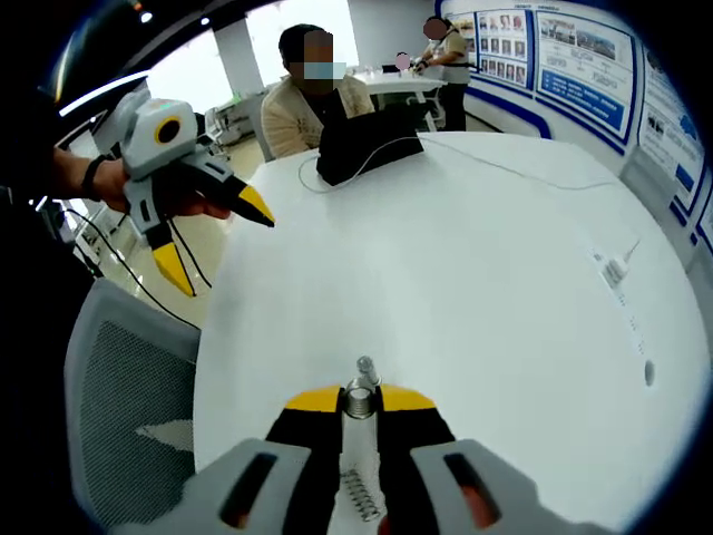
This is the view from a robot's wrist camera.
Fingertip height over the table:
0.08 m
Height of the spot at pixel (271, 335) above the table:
0.00 m
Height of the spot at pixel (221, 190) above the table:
0.13 m
